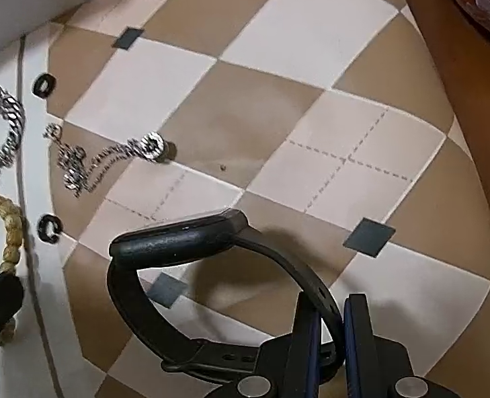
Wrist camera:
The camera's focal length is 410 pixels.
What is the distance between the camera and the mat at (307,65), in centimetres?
about 16.0 centimetres

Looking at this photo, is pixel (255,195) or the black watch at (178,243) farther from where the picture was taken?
pixel (255,195)

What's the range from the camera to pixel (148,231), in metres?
about 0.116 metres

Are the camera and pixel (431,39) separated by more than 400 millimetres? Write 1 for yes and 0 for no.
1

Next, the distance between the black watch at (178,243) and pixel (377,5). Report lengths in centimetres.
about 12.6 centimetres

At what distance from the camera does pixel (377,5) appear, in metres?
about 0.155 metres

